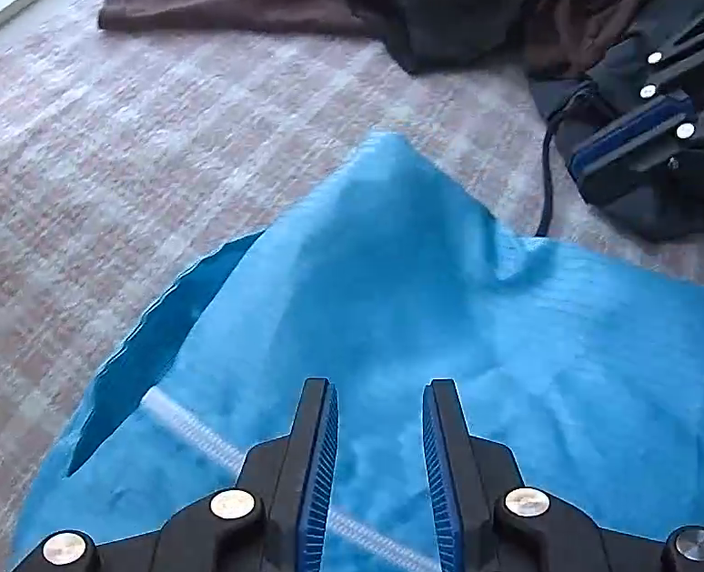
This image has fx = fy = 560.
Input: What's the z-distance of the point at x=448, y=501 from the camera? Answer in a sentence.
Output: The camera sees the point at x=448, y=501 at a depth of 9 cm.
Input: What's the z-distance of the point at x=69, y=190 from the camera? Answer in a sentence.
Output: The camera sees the point at x=69, y=190 at a depth of 26 cm.
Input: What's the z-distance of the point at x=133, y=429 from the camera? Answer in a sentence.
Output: The camera sees the point at x=133, y=429 at a depth of 18 cm.
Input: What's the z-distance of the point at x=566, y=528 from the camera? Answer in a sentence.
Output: The camera sees the point at x=566, y=528 at a depth of 7 cm.
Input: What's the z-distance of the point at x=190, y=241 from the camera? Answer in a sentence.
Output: The camera sees the point at x=190, y=241 at a depth of 26 cm.
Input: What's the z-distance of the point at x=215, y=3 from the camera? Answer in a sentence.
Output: The camera sees the point at x=215, y=3 at a depth of 31 cm.
